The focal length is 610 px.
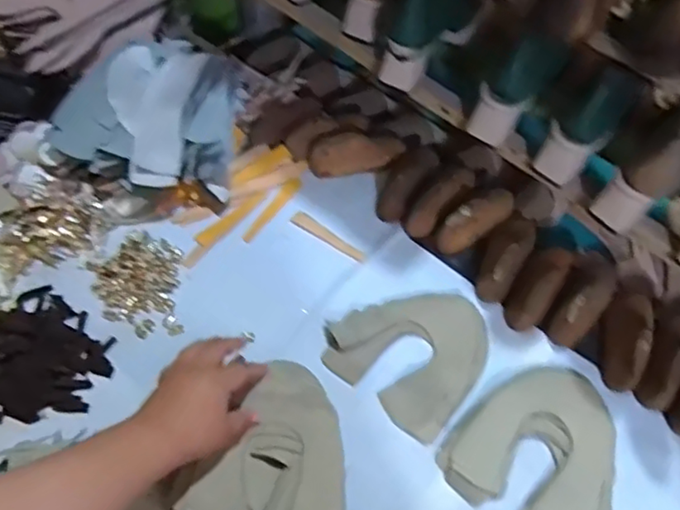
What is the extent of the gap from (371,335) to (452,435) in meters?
0.145

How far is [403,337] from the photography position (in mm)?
718

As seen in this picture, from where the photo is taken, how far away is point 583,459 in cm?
64.3

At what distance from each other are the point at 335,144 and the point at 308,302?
9.14 inches

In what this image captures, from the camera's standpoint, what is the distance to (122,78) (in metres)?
0.792

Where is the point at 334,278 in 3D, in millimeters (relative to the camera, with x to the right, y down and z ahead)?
(-7, 31, 771)

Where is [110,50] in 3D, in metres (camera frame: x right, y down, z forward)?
(-0.300, -0.267, 0.811)

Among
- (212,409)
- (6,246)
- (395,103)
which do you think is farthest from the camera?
(395,103)

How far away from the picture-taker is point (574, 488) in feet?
2.067

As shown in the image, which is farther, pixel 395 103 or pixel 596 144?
pixel 395 103

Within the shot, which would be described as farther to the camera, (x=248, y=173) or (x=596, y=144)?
(x=248, y=173)

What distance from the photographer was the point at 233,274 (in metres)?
0.759

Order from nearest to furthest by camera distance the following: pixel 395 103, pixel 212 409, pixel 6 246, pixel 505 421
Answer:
pixel 212 409
pixel 505 421
pixel 6 246
pixel 395 103

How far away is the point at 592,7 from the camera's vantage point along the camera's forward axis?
1.816 feet

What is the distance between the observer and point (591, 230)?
976 mm

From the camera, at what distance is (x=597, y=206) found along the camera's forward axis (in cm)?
68.2

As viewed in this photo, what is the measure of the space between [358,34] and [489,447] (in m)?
0.550

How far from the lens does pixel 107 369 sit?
0.689 m

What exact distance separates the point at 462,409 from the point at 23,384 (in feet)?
1.553

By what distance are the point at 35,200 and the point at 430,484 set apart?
1.962 feet

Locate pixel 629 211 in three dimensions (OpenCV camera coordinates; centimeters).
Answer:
(31.5, -4.8, 67.0)

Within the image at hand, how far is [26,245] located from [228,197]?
0.256 metres
